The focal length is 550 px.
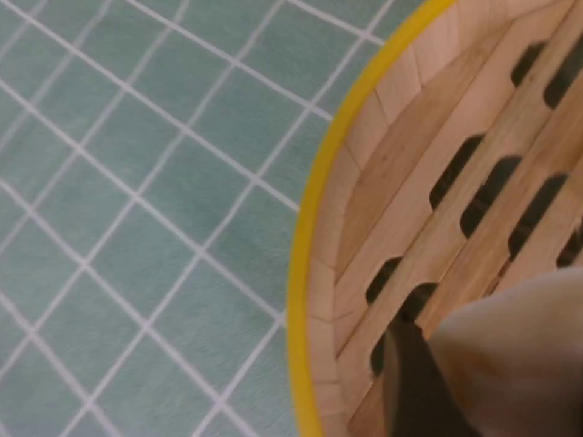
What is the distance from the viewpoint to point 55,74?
351mm

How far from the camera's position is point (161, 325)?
0.870 ft

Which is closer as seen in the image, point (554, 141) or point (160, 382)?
point (554, 141)

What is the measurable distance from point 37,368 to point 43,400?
18 millimetres

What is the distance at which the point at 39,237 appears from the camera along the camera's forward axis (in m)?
0.311

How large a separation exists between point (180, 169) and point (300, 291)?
5.56 inches

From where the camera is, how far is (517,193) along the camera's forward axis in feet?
0.651

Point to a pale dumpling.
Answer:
(527, 316)

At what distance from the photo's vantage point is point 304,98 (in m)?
0.280

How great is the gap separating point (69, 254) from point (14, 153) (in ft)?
0.295

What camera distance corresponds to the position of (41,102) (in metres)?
0.348

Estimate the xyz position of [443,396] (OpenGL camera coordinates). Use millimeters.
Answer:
(24, -28, -88)

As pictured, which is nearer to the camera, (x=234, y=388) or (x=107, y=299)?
(x=234, y=388)

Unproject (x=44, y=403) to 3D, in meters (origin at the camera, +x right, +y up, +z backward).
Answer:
(-0.124, -0.094, -0.273)

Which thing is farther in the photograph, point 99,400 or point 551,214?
point 99,400

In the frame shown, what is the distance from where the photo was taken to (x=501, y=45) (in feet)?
0.712

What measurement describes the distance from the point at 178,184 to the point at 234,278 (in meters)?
0.064

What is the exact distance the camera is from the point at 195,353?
254 millimetres
